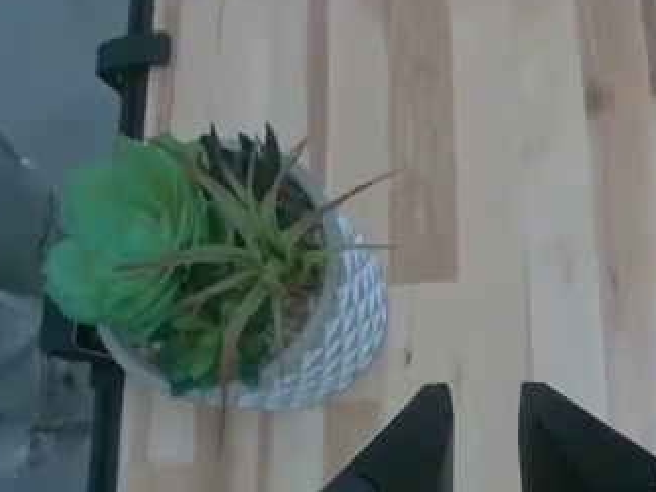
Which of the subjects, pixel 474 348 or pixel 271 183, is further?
pixel 474 348

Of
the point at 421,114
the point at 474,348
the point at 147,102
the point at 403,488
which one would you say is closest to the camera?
the point at 403,488

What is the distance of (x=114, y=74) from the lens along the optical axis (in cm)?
54.2

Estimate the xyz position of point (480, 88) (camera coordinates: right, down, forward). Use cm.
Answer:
(10.5, -10.8, 45.1)

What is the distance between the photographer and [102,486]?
447mm

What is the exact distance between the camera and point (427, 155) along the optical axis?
448 millimetres

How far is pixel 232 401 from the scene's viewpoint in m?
0.323

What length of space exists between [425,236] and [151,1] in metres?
0.298

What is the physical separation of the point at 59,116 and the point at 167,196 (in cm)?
142.1

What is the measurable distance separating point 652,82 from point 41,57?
155.3 centimetres

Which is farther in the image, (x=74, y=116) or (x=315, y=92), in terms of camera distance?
(x=74, y=116)

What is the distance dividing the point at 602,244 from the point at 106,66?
1.282ft

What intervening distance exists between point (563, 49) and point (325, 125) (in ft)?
0.564

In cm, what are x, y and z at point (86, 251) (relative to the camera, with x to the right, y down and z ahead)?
(-10.7, 0.3, 31.5)

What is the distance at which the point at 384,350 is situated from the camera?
418 millimetres

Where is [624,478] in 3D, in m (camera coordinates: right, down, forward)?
(0.032, 0.025, 0.066)

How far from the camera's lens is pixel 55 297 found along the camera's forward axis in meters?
0.320

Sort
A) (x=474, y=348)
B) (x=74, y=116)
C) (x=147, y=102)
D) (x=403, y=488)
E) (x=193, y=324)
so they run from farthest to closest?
(x=74, y=116), (x=147, y=102), (x=474, y=348), (x=193, y=324), (x=403, y=488)

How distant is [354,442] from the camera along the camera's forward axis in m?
0.407

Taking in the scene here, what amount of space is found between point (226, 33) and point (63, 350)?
10.18 inches

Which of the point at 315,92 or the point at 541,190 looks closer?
the point at 541,190

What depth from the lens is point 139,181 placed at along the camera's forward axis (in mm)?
312

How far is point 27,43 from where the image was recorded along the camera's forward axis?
1690 millimetres
